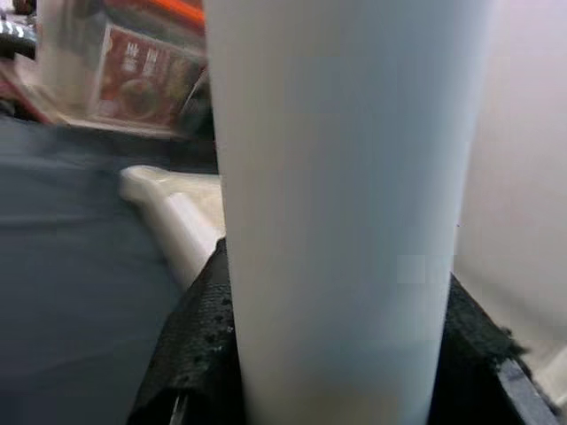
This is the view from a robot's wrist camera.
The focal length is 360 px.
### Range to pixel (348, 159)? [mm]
Roughly 53 mm.

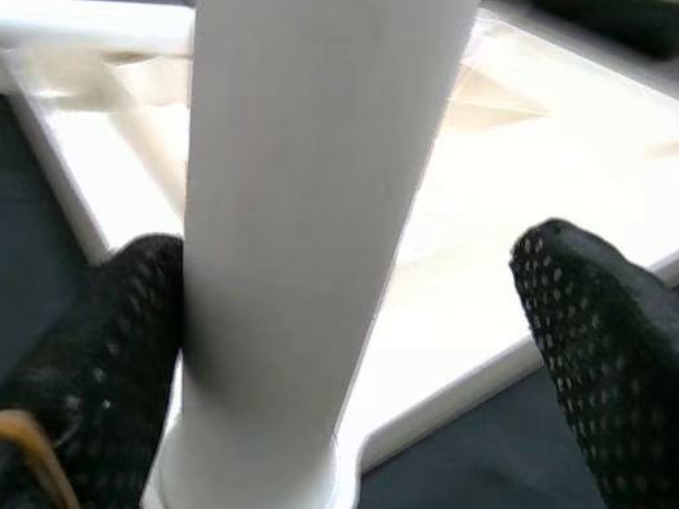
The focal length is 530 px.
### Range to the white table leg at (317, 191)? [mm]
Roughly 68 mm.

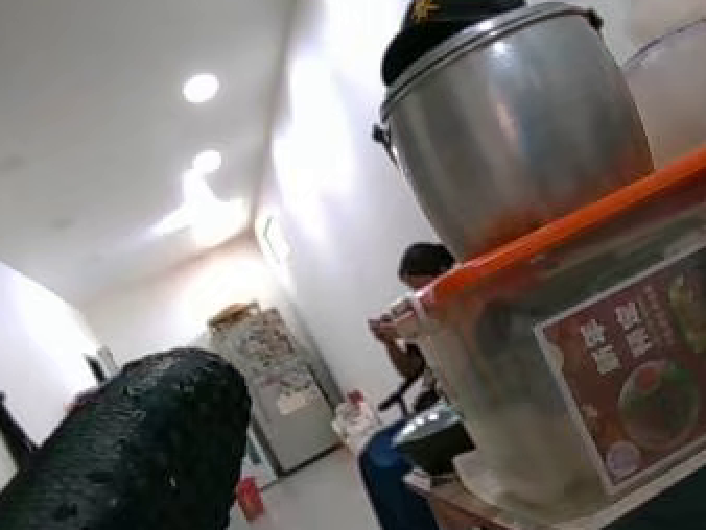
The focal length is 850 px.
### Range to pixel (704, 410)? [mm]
Roughly 901 mm.

